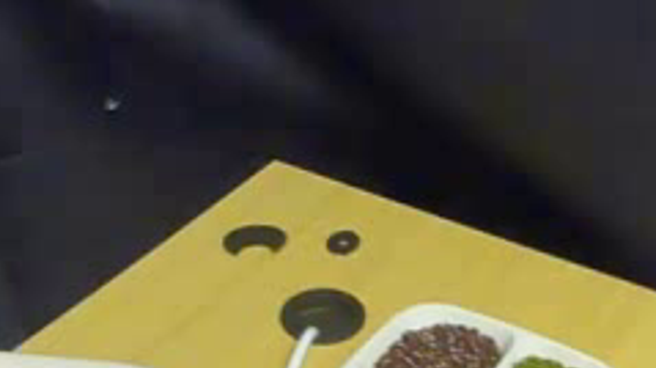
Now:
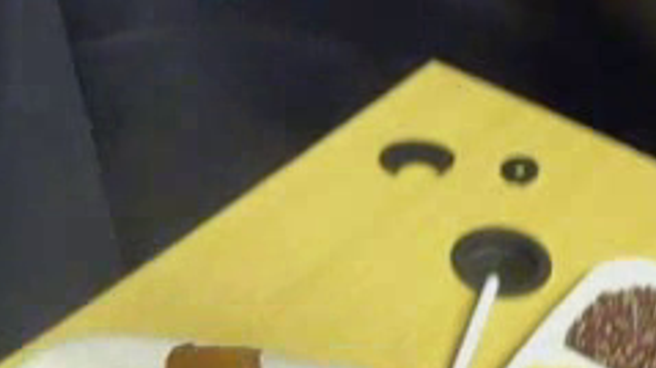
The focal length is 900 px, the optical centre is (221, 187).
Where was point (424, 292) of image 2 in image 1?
[254, 343]
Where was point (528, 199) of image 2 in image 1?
[348, 264]
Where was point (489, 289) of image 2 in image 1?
[307, 337]
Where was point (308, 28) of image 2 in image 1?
[170, 141]
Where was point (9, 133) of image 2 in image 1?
out of view
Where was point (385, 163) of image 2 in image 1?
[228, 246]
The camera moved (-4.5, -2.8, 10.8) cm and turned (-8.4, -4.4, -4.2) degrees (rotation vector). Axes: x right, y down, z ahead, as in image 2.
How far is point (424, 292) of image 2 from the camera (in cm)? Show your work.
In image 1: (254, 343)
Lens distortion: too large to triangulate
Estimated depth ≈ 43.6 cm
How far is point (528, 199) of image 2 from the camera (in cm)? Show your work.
In image 1: (348, 264)
Lens distortion: too large to triangulate
Estimated depth ≈ 48.8 cm
